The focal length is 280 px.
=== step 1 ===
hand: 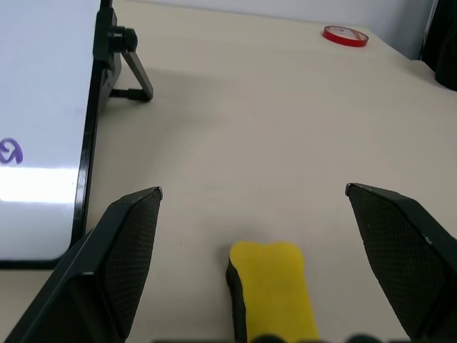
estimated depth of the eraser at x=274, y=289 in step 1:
13.8 centimetres
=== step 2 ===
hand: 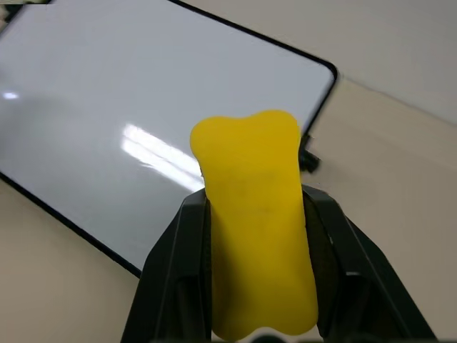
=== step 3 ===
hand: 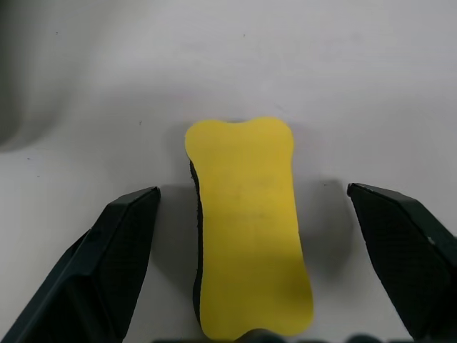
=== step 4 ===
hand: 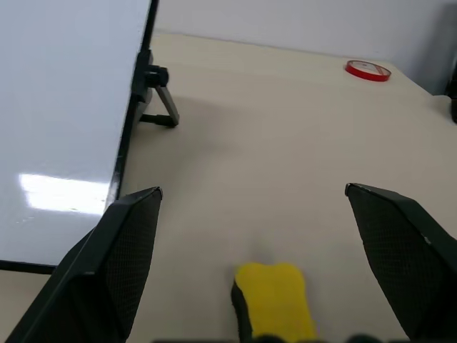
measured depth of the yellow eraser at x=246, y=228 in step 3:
8.7 centimetres
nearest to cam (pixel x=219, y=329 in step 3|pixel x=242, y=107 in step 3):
Pixel x=219, y=329 in step 3
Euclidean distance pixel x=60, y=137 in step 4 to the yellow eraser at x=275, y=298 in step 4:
15.5 centimetres
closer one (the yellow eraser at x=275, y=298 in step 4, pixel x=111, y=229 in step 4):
Pixel x=111, y=229 in step 4
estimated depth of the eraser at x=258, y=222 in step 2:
8.3 centimetres
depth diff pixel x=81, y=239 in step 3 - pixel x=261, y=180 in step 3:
-2.3 centimetres
